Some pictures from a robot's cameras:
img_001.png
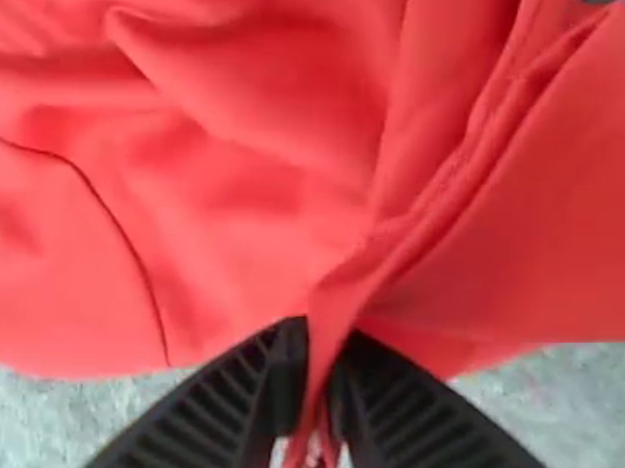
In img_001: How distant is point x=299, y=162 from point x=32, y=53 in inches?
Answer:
3 in
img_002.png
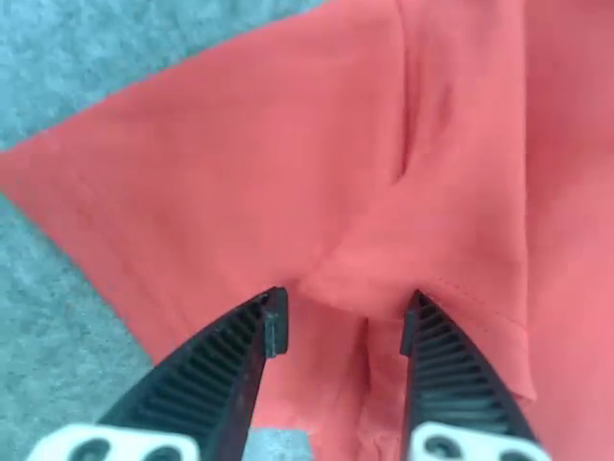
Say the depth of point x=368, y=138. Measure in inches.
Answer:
5 in
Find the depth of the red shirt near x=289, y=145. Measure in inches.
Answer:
5 in
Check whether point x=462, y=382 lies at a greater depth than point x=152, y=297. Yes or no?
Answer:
No
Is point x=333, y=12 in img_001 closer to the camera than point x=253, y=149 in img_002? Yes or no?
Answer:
No
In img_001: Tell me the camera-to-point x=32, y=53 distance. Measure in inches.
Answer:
8 in
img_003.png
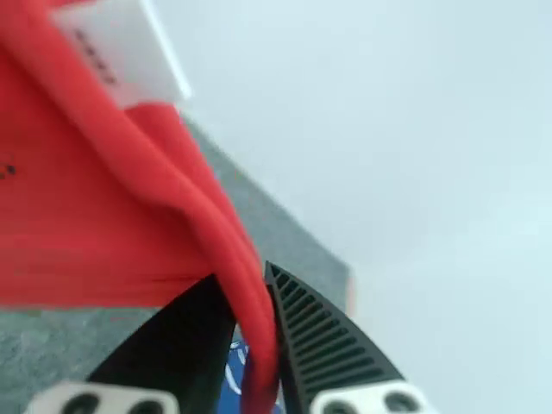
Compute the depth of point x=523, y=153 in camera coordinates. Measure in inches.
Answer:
21 in
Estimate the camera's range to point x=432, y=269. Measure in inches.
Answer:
26 in
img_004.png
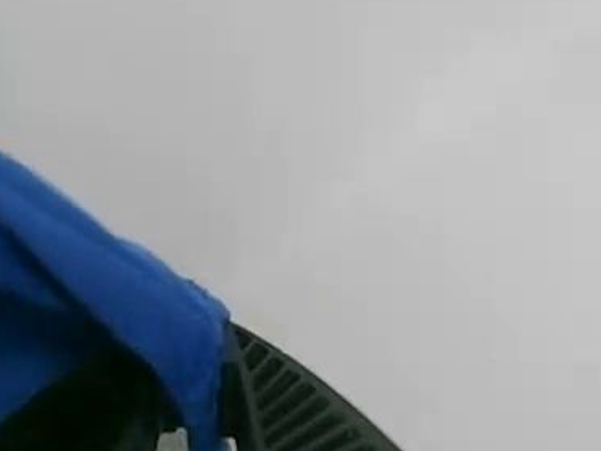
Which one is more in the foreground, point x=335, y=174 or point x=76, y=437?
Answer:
Point x=76, y=437
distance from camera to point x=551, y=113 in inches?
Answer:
26 in
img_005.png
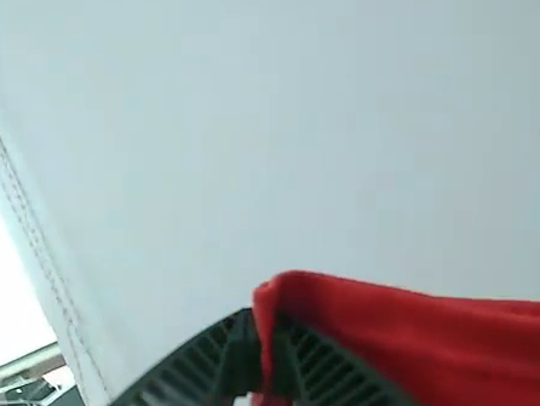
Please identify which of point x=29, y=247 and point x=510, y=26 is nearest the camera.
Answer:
Point x=510, y=26
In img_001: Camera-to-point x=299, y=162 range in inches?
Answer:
7 in
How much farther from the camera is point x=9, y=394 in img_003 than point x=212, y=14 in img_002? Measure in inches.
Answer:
8 in
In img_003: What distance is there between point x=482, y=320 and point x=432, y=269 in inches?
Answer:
4 in
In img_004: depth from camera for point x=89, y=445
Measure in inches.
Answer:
4 in
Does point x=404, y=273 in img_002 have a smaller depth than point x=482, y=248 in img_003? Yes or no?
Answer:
Yes
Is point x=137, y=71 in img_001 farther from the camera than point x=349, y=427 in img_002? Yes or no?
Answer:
Yes
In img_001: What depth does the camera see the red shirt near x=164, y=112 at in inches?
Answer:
8 in
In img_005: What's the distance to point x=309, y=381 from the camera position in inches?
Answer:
4 in
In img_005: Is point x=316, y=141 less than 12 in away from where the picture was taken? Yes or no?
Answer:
No
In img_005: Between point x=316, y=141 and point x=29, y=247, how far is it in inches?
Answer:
14 in
